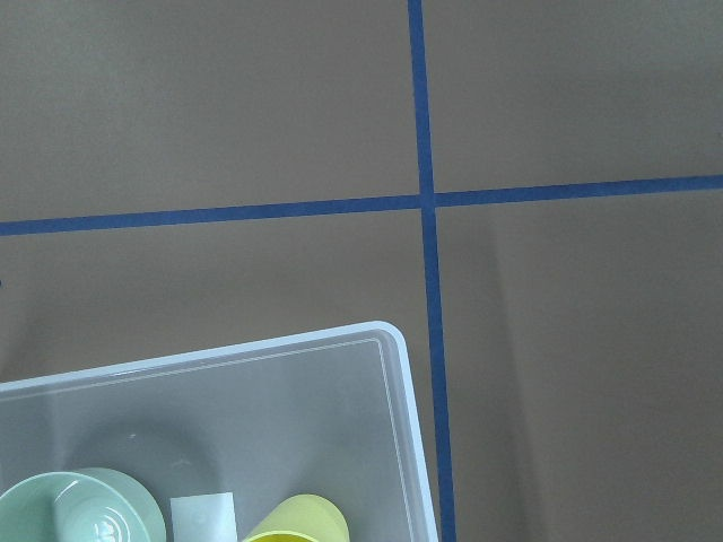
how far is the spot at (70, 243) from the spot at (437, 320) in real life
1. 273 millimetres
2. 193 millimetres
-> 1. 273 millimetres
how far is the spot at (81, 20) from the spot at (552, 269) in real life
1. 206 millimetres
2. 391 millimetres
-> 2. 391 millimetres
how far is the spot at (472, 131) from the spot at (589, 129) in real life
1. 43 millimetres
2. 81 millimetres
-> 2. 81 millimetres
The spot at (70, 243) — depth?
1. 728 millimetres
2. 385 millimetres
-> 2. 385 millimetres
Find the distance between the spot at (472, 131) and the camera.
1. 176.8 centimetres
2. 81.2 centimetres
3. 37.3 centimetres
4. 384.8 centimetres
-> 3. 37.3 centimetres
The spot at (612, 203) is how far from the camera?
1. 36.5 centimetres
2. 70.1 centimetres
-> 1. 36.5 centimetres
